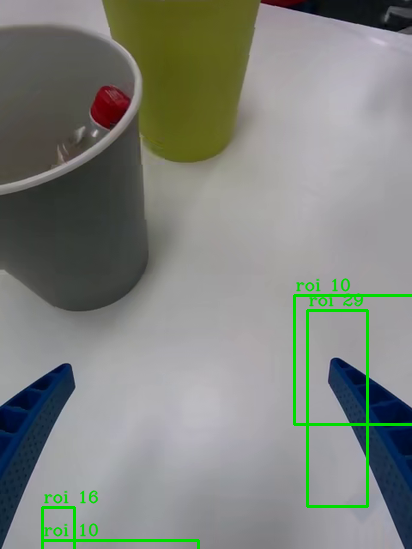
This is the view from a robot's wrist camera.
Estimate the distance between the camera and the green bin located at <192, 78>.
40.8 centimeters or so.
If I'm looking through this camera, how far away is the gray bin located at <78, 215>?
Roughly 25.2 centimeters.
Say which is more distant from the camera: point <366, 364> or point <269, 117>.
point <269, 117>
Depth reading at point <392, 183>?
Close to 51.2 centimeters.
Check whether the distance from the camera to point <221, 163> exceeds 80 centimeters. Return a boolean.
False
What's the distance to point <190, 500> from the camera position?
Somewhere near 31.5 centimeters.
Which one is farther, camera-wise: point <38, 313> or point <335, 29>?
Point <335, 29> is the farther one.
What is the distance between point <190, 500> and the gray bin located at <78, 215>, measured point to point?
Roughly 27.7 centimeters in a straight line.
